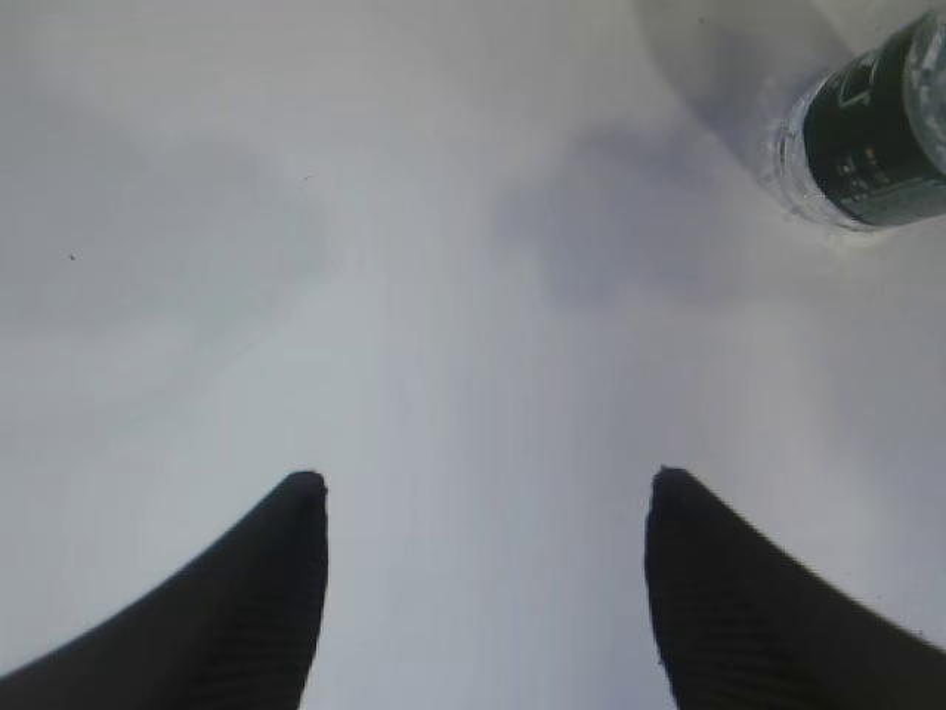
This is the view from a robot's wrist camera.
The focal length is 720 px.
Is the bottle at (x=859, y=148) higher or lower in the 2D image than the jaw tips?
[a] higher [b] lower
[a]
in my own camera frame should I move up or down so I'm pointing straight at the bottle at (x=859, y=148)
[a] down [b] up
[b]
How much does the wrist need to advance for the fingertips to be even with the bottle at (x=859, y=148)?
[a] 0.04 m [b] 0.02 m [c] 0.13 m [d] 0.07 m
[c]
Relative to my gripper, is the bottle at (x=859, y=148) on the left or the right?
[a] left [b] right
[b]
